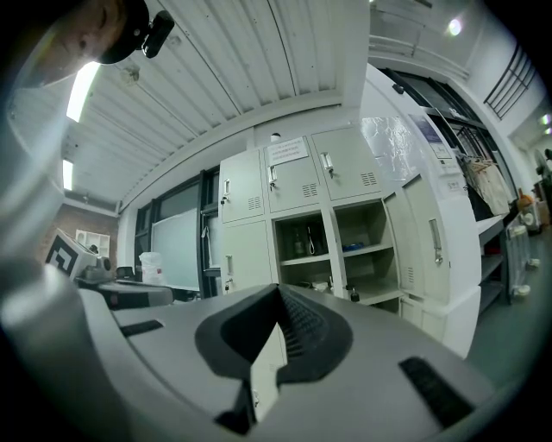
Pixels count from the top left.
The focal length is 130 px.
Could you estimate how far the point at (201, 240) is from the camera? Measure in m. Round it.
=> ~1.65 meters
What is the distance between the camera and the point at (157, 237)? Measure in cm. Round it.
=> ~213 centimeters
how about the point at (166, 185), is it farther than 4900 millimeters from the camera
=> No
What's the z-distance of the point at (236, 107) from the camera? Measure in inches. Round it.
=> ~50 inches
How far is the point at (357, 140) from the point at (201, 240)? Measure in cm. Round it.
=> ~198 centimeters
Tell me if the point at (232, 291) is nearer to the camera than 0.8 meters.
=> Yes
